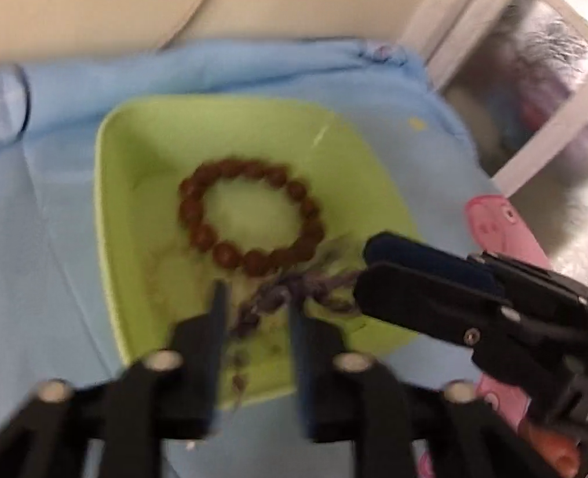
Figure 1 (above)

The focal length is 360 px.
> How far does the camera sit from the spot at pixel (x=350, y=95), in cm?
I'd estimate 35 centimetres.
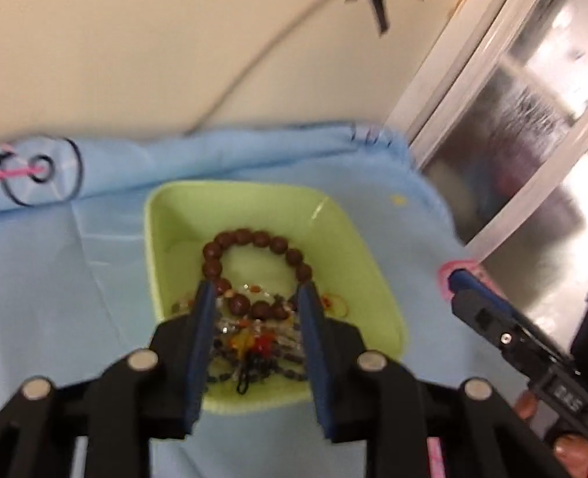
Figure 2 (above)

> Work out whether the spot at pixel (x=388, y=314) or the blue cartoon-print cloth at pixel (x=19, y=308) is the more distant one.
The spot at pixel (x=388, y=314) is farther.
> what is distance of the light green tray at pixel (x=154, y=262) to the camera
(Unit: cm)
It's roughly 21 centimetres from the lens.
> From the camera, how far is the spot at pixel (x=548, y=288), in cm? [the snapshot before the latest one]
About 11 centimetres.
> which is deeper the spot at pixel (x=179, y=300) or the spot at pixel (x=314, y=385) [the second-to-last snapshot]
The spot at pixel (x=179, y=300), it's more distant.
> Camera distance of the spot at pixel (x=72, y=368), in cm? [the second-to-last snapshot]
14 centimetres from the camera.
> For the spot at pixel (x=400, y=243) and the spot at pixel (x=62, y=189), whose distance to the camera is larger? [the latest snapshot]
The spot at pixel (x=400, y=243) is the more distant one.
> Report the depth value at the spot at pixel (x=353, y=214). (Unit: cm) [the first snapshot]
It's about 24 centimetres away.
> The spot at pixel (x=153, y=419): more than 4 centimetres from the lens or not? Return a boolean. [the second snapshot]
True
